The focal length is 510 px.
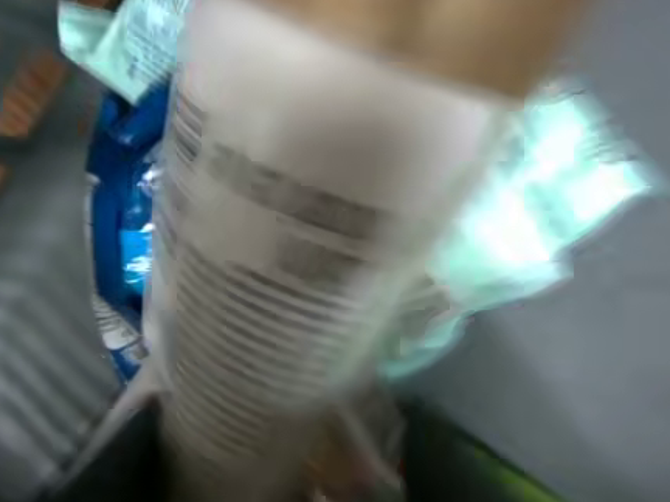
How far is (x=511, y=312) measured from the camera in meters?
0.14

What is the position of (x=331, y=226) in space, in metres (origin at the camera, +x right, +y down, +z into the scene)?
(-0.001, -0.003, 0.070)

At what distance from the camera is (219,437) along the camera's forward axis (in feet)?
0.25

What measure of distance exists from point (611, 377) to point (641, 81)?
0.237 feet

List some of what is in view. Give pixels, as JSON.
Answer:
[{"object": "white printed packet", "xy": [276, 275]}]

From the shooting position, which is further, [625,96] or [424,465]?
[625,96]

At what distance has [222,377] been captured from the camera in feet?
0.25

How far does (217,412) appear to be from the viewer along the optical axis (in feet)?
0.25

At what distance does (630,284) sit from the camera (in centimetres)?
13.1

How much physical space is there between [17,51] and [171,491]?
10.0 cm

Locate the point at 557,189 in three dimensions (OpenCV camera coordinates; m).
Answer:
(0.041, -0.011, 0.097)

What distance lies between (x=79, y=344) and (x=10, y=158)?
65 millimetres

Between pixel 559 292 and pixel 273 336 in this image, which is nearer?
pixel 273 336

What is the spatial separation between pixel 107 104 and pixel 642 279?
135mm

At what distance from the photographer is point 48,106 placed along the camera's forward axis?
126 millimetres

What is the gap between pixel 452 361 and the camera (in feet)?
0.47

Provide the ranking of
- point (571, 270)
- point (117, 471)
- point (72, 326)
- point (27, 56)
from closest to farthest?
point (117, 471) < point (27, 56) < point (571, 270) < point (72, 326)

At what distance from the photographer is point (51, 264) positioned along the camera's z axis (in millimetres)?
155
